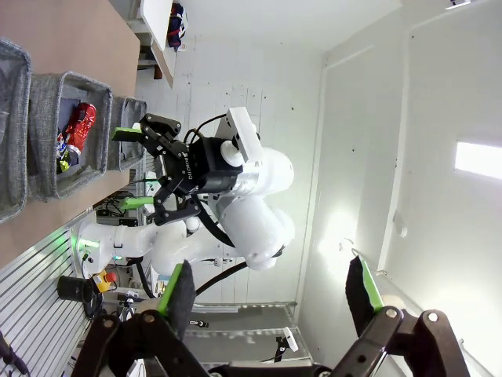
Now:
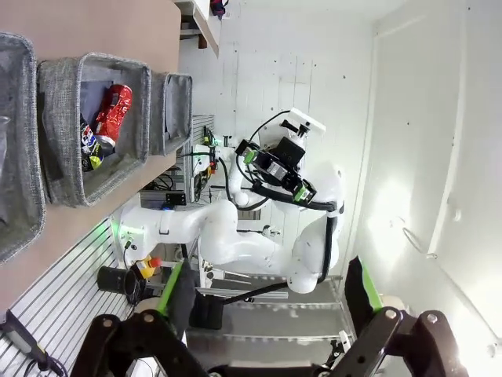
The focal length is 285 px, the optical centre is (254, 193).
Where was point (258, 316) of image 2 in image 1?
[214, 344]
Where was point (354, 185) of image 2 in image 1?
[303, 212]
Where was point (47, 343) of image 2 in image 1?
[12, 340]
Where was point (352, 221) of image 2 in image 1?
[303, 247]
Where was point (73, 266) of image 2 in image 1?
[36, 270]
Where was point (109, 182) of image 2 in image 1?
[74, 184]
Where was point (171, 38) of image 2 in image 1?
[130, 66]
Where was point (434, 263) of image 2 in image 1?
[384, 279]
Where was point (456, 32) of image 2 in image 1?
[400, 60]
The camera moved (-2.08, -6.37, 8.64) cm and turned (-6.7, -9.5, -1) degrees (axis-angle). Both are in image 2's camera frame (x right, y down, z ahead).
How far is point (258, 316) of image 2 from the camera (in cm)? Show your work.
Same point in image 1: (214, 344)
Lens distortion: too large to triangulate
Estimated depth ~ 375.1 cm
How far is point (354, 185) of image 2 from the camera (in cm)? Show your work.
Same point in image 1: (303, 212)
Lens distortion: small
With the camera's turn undone = (303, 212) rotated by (6.7, 9.5, 1) degrees = (353, 180)
Disparity in y = 180 - 185 = -5 px, too small to triangulate
Estimated depth ~ 388.5 cm
